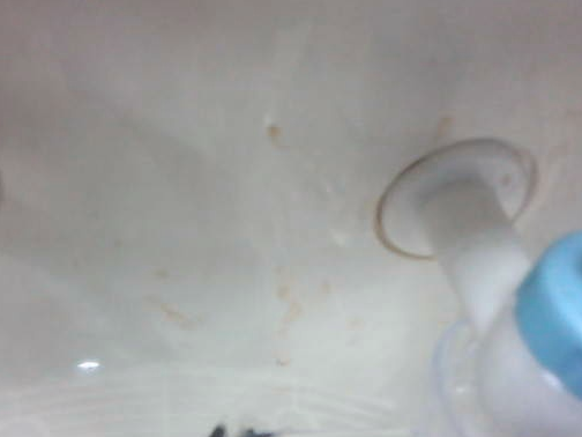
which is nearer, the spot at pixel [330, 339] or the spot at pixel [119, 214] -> the spot at pixel [119, 214]
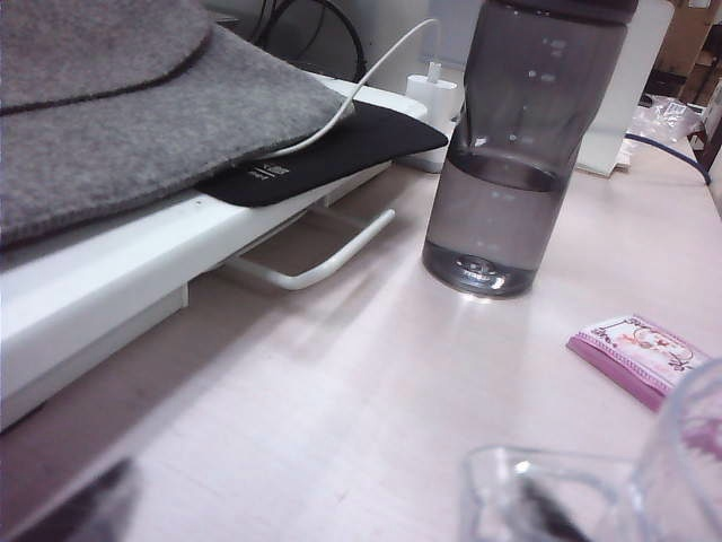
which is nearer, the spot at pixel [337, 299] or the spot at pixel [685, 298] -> the spot at pixel [337, 299]
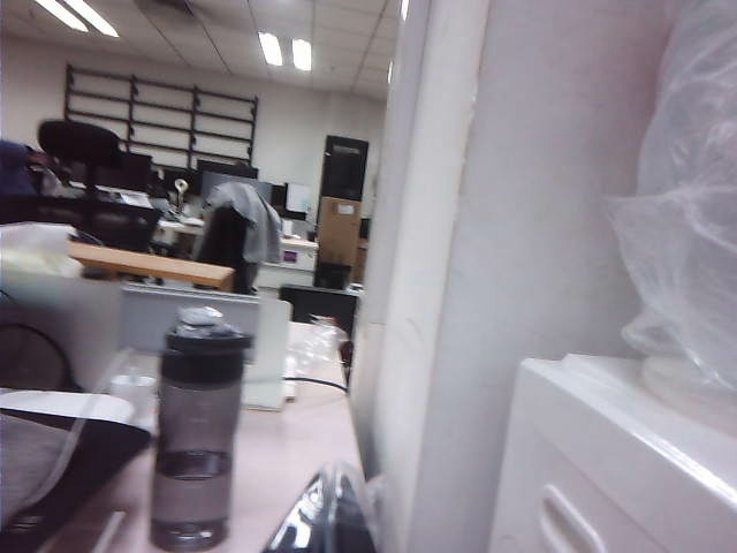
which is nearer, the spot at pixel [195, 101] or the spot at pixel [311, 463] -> the spot at pixel [311, 463]
